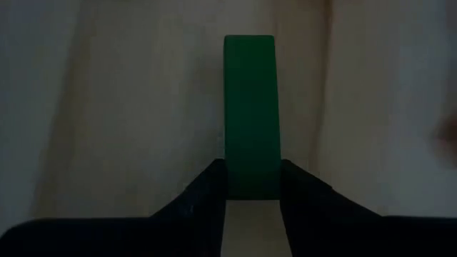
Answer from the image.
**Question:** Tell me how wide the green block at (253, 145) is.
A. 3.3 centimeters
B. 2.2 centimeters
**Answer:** B

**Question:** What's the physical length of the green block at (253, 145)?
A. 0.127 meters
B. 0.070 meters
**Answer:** B

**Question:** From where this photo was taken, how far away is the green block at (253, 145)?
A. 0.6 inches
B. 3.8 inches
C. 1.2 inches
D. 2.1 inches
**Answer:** B

